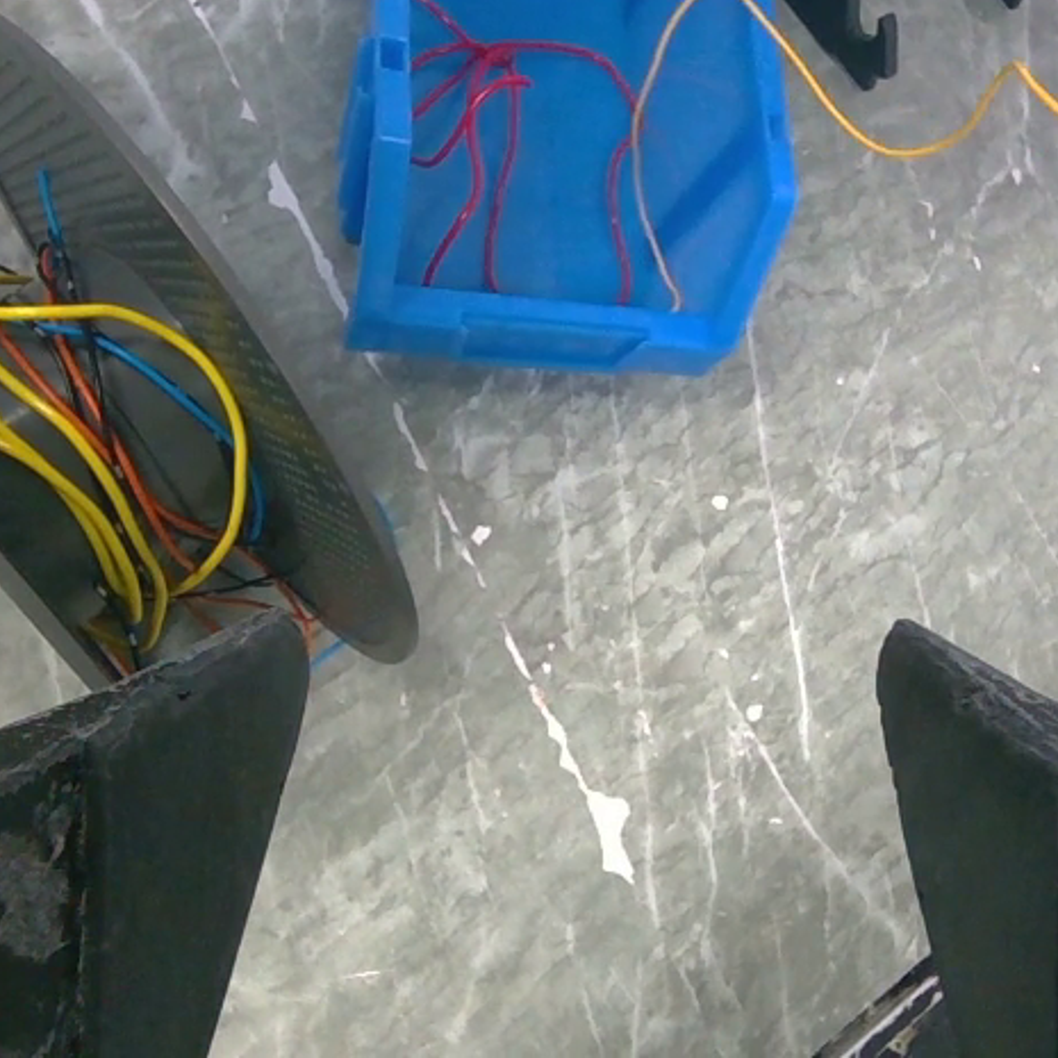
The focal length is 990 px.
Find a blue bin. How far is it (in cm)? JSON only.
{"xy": [547, 324], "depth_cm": 37.3}
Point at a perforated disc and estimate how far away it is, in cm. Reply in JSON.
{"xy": [37, 124], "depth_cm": 22.6}
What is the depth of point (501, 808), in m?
0.38
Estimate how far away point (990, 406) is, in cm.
52.6
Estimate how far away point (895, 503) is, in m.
0.49
